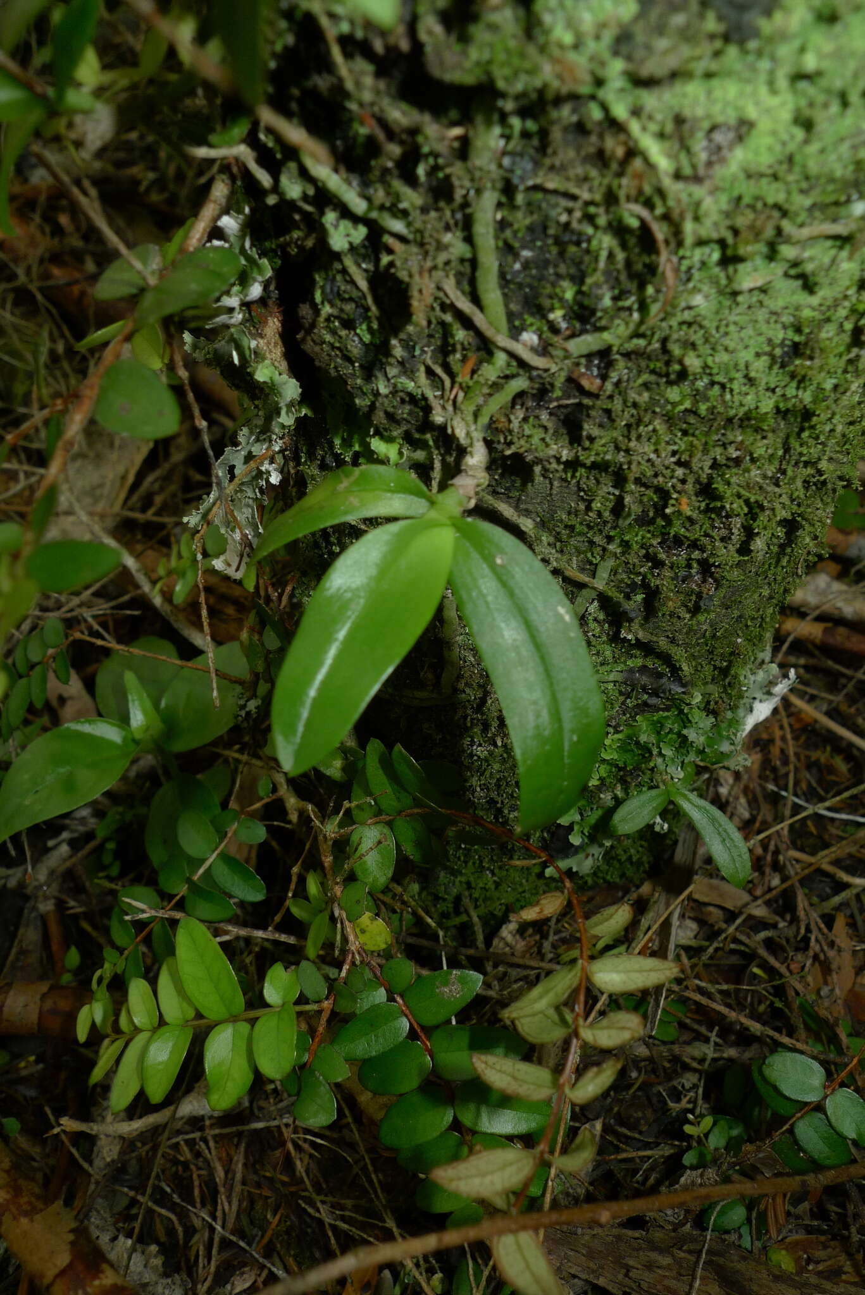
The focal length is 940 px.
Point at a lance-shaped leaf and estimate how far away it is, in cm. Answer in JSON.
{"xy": [531, 666], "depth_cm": 16.0}
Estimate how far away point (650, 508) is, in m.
0.200
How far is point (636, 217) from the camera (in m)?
0.152
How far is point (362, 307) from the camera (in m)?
0.175
